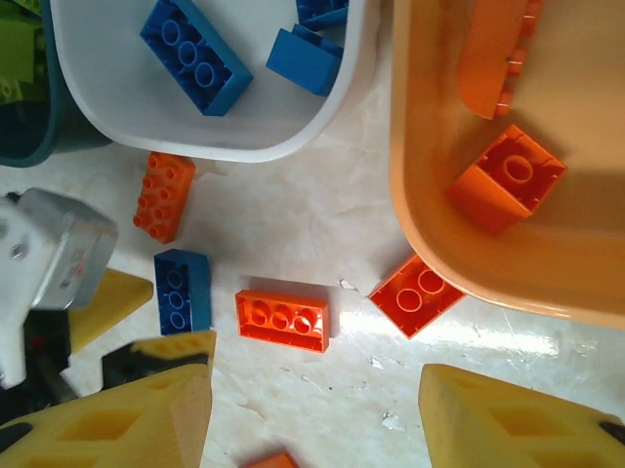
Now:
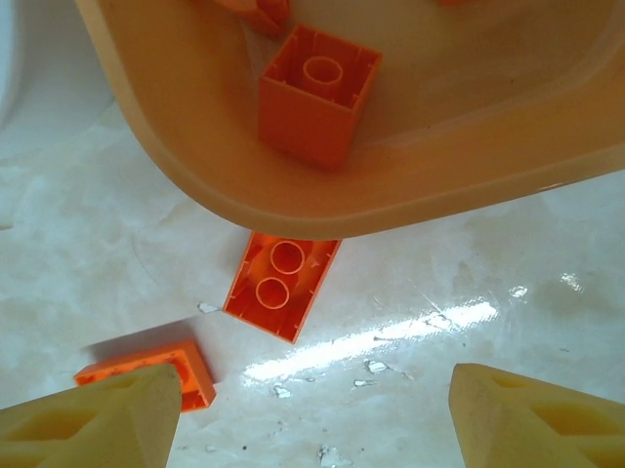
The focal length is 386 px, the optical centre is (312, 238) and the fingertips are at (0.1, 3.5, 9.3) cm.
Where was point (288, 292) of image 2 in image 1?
[421, 304]
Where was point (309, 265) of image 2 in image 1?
[444, 292]
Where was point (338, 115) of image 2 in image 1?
[518, 210]
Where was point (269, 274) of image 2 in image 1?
[412, 287]
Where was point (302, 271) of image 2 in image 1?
[437, 294]
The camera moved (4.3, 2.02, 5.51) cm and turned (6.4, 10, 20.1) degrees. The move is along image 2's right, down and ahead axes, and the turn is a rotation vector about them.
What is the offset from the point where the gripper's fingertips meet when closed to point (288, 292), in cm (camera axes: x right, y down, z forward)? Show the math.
Same point in image 1: (421, 304)
Lens distortion: small
Without the rotation = (421, 304) rotated by (-6.4, -10, -20.1) degrees = (377, 316)
Parallax in x = 377 - 288 = 89 px
Pixels from centre = 377 - 312 = 65 px
Depth = (focal length * move right - pixels from centre * move ahead) / parallax = (386 * 4.3 - 65 * 5.51) / 89 = (1659.8 - 358.15) / 89 = 1301.65 / 89 = 14.6 cm
Right of the camera = (x - centre x) * depth / focal length = (288 - 312) * 14.6 / 386 = -0.9 cm
Down from the camera = (y - centre y) * depth / focal length = (292 - 238) * 14.6 / 386 = 2.0 cm
From the fingertips = (right, down, depth) - fingertips = (-0.9, 2.0, 14.6) - (0.1, 3.5, 9.3) = (-1.0, -1.5, 5.3) cm
If I closed now, would that point be between the fingertips? no
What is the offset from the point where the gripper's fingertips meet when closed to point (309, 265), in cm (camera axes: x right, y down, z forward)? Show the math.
Same point in image 1: (444, 292)
Lens distortion: small
Without the rotation = (444, 292) rotated by (-6.4, -10, -20.1) degrees = (392, 296)
Parallax in x = 392 - 309 = 83 px
Pixels from centre = 392 - 312 = 80 px
Depth = (focal length * move right - pixels from centre * move ahead) / parallax = (386 * 4.3 - 80 * 5.51) / 83 = (1659.8 - 440.8) / 83 = 1219 / 83 = 14.7 cm
Right of the camera = (x - centre x) * depth / focal length = (309 - 312) * 14.7 / 386 = -0.1 cm
Down from the camera = (y - centre y) * depth / focal length = (265 - 238) * 14.7 / 386 = 1.0 cm
From the fingertips = (right, down, depth) - fingertips = (-0.1, 1.0, 14.7) - (0.1, 3.5, 9.3) = (-0.2, -2.5, 5.4) cm
If I closed now, would that point be between the fingertips? no
